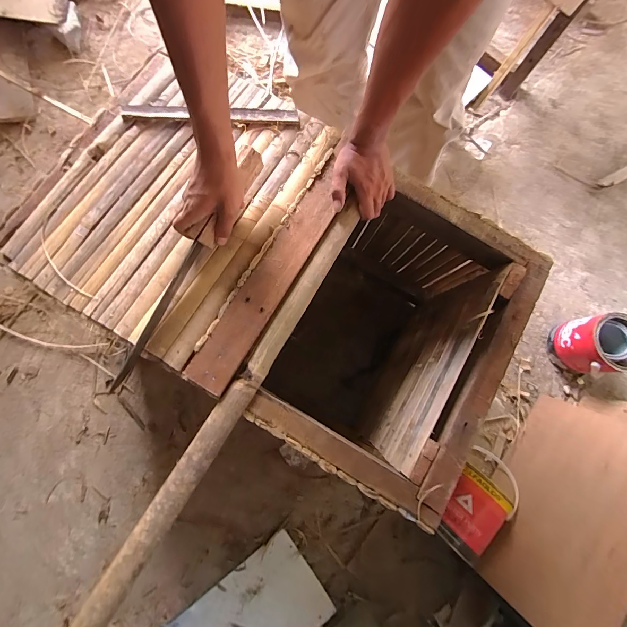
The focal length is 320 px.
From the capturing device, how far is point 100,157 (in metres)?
0.48

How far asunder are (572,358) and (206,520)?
1.05 metres

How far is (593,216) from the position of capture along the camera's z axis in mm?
1050

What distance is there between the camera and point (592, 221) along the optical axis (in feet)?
3.43

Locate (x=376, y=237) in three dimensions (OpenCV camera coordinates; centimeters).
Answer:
(15.0, -18.5, 75.2)

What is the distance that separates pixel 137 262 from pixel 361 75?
0.58 meters

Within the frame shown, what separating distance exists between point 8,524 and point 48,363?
390mm

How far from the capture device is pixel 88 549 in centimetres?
78.5

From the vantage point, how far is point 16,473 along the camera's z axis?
0.81 m

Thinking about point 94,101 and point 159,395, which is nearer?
point 159,395

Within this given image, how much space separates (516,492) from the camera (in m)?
0.79

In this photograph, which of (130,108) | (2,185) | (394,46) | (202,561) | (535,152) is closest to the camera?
(394,46)

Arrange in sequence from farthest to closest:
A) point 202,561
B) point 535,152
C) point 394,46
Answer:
1. point 535,152
2. point 202,561
3. point 394,46

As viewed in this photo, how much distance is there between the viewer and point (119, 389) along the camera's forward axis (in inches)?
33.49

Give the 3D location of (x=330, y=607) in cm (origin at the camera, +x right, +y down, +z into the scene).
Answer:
(3.9, 70.9, 79.4)

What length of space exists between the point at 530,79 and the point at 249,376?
1.47 meters

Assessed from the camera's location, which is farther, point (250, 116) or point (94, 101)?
point (94, 101)

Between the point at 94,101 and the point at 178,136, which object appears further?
the point at 94,101

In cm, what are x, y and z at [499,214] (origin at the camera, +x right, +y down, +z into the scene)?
(59.7, -32.3, 101.8)

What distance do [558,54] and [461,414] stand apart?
1473 millimetres

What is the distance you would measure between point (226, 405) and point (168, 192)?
1.122ft

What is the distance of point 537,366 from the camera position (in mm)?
951

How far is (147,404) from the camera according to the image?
85.5cm
